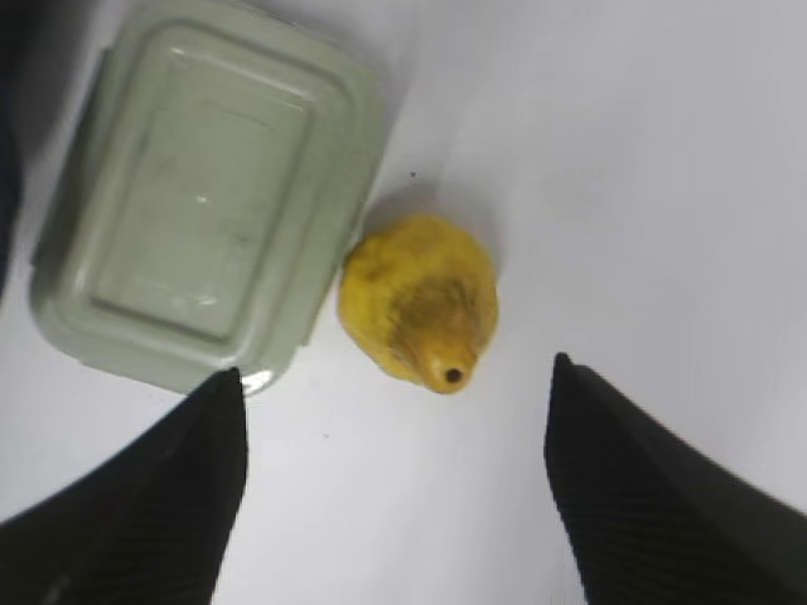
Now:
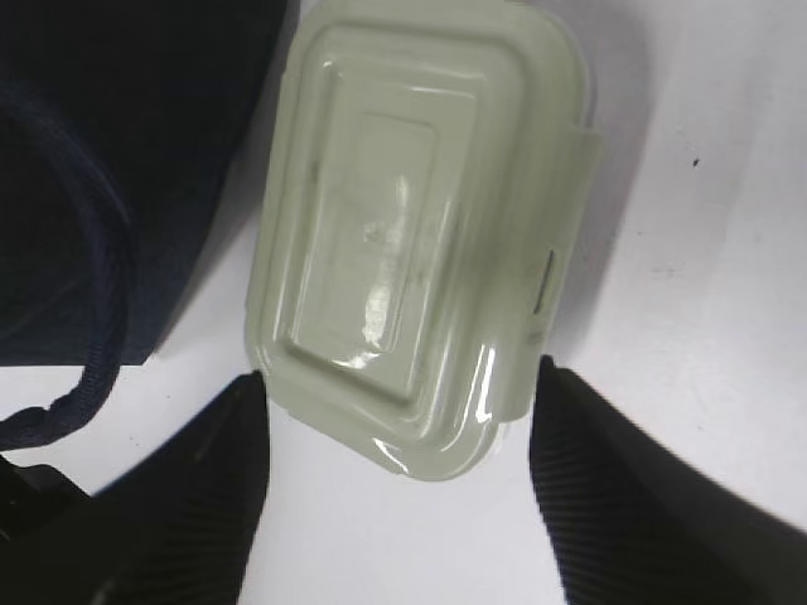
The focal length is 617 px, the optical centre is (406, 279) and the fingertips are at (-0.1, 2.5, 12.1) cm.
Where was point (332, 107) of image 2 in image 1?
[173, 92]
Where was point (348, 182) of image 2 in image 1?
[180, 158]
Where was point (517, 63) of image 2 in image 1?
[343, 98]
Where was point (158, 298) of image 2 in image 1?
out of view
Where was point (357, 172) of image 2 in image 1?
[193, 151]
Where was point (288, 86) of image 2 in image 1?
[113, 63]
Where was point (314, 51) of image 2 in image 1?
[157, 39]
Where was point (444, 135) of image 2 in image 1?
[277, 136]
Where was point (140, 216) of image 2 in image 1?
out of view
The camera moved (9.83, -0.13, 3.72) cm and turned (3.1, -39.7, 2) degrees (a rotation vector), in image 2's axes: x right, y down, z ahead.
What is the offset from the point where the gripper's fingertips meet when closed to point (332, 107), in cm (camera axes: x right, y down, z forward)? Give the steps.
Match in image 1: (173, 92)
Lens distortion: small
Corrected for the turn = (173, 92) rotated by (-3.1, 39.7, -2) degrees = (613, 132)
Parallax in x = 613 − 332 = 281 px
Pixels from centre = 613 − 406 = 207 px
Depth = (focal length × move right − pixels from centre × move ahead) ÷ parallax = (617 × 9.83 − 207 × 3.72) ÷ 281 = (6065.11 − 770.04) ÷ 281 = 5295.07 ÷ 281 = 18.8 cm
Right of the camera = (x − centre x) × depth ÷ focal length = (332 − 406) × 18.8 ÷ 617 = -2.3 cm
Down from the camera = (y − centre y) × depth ÷ focal length = (107 − 279) × 18.8 ÷ 617 = -5.2 cm
Offset = (right, down, depth) − fingertips = (-2.3, -5.2, 18.8) − (-0.1, 2.5, 12.1) = (-2.2, -7.7, 6.7) cm
Is that point where the fingertips would close? no
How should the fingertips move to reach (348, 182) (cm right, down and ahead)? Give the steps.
Match in image 1: (180, 158)
Lens distortion: small
Corrected for the turn = (180, 158) rotated by (-3.1, 39.7, -2) degrees = (622, 194)
Parallax in x = 622 − 348 = 274 px
Pixels from centre = 622 − 406 = 216 px
Depth = (focal length × move right − pixels from centre × move ahead) ÷ parallax = (617 × 9.83 − 216 × 3.72) ÷ 274 = (6065.11 − 803.52) ÷ 274 = 5261.59 ÷ 274 = 19.2 cm
Right of the camera = (x − centre x) × depth ÷ focal length = (348 − 406) × 19.2 ÷ 617 = -1.8 cm
Down from the camera = (y − centre y) × depth ÷ focal length = (182 − 279) × 19.2 ÷ 617 = -3.0 cm
Offset = (right, down, depth) − fingertips = (-1.8, -3.0, 19.2) − (-0.1, 2.5, 12.1) = (-1.7, -5.5, 7.1) cm
Is that point where the fingertips would close? no
